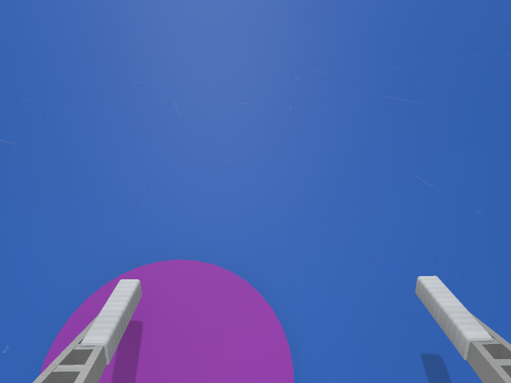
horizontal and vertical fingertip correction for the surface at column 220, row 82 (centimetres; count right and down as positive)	[-3.0, -7.1]
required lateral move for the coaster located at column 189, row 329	left
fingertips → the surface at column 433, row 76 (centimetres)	19.2
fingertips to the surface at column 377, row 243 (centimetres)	5.7
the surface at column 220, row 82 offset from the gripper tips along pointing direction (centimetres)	12.3
